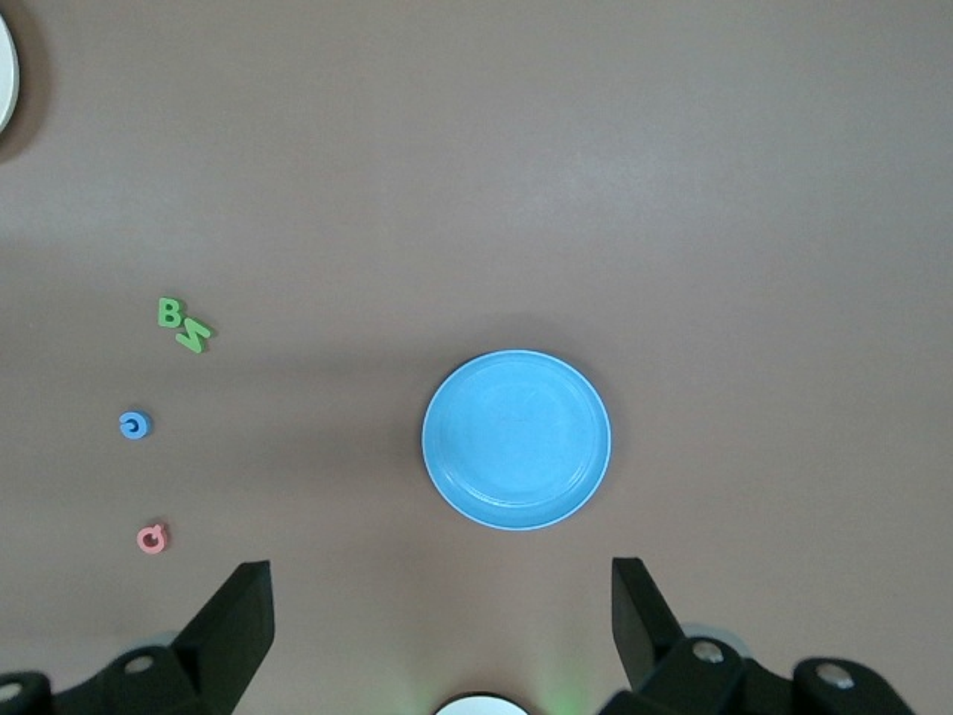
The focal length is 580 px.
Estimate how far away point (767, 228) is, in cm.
57.6
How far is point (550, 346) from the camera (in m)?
0.609
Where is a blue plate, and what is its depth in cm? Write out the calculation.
Position in the image: (517, 438)
Edge pixels: (422, 440), (611, 440)
Size in pixels = 611 - 422 = 189 px
Physical size ≈ 19.9 cm
Depth = focal length · physical size / size in pixels = 580 · 19.9 / 189 = 61.1 cm
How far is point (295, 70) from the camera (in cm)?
57.1
